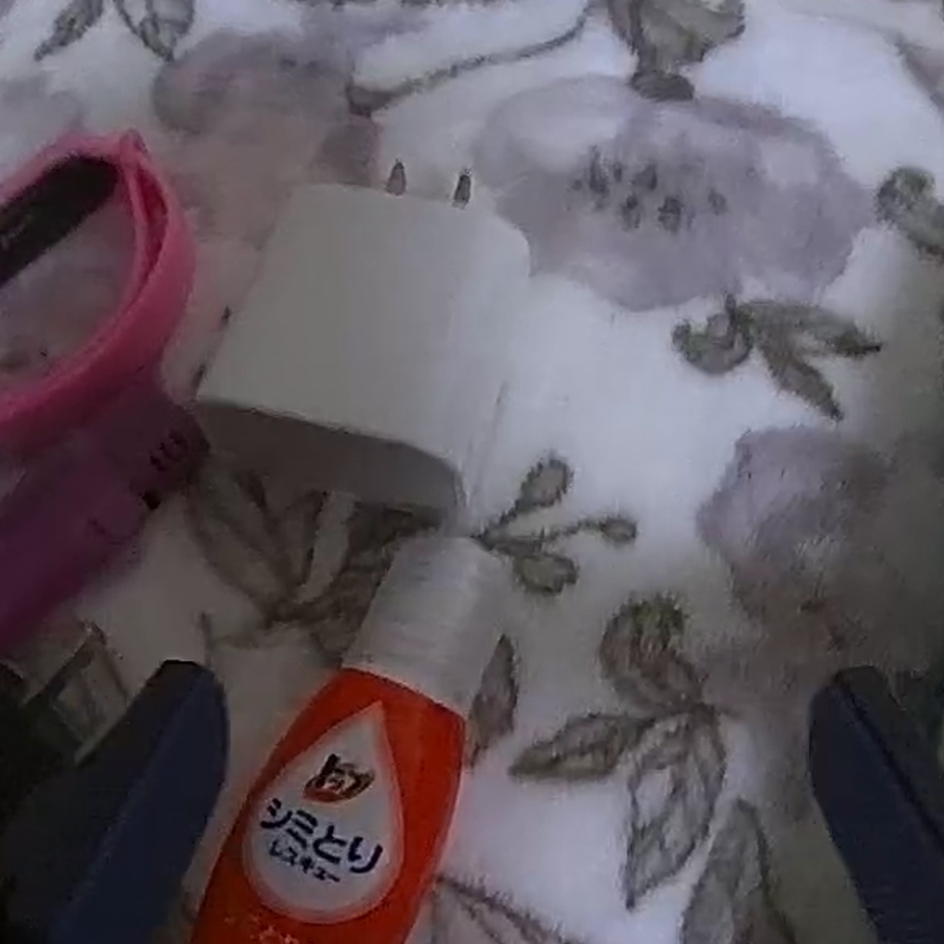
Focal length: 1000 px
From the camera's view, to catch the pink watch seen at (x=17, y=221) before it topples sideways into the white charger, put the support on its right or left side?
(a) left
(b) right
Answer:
b
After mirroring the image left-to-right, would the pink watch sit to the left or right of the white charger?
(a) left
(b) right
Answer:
b
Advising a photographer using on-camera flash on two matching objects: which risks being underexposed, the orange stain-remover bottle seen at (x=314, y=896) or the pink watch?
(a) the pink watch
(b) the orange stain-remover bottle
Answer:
a
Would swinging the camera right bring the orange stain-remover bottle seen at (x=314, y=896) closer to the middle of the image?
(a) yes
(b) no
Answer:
b
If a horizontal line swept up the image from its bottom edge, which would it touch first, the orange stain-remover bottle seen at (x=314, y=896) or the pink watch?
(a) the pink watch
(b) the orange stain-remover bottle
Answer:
b
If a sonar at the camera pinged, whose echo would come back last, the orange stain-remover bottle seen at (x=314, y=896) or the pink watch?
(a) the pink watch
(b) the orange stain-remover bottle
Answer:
a
